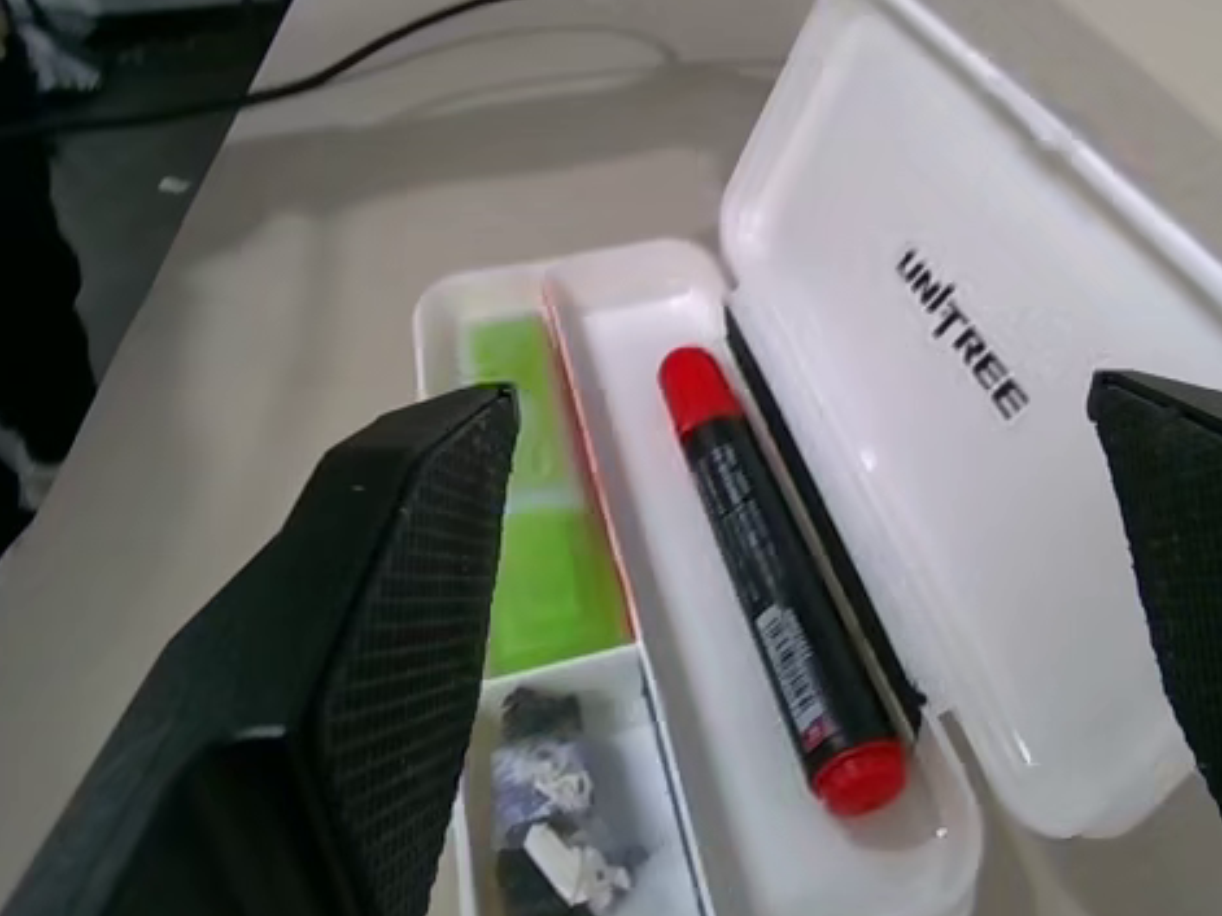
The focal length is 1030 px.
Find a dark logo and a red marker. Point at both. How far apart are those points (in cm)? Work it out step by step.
Dark logo: pixel (956, 328), depth ~ 21.0 cm
Red marker: pixel (852, 751), depth ~ 18.0 cm
Gap in the image plane ~ 7.9 cm
Depth gap = 21.0 - 18.0 = 3.0 cm
Straight-line distance = sqrt(gap in the image plane**2 + depth gap**2) = sqrt(7.9**2 + 3.0**2) = 8.5 cm
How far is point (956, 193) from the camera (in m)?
0.218
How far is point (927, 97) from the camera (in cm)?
23.3
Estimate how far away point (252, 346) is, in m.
0.304
